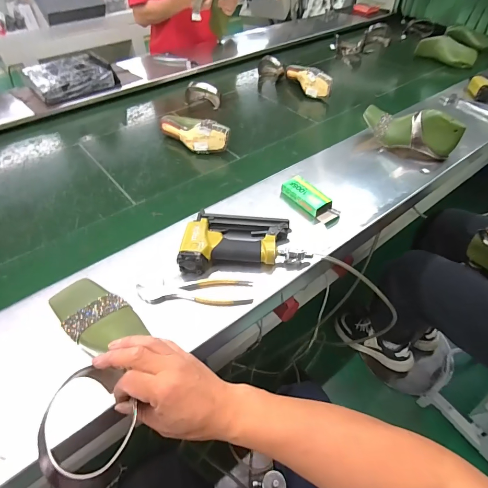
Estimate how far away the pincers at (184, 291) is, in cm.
54.5
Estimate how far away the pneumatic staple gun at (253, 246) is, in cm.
60.5
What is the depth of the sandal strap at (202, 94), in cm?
108.9
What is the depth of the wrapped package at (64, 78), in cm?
108.8
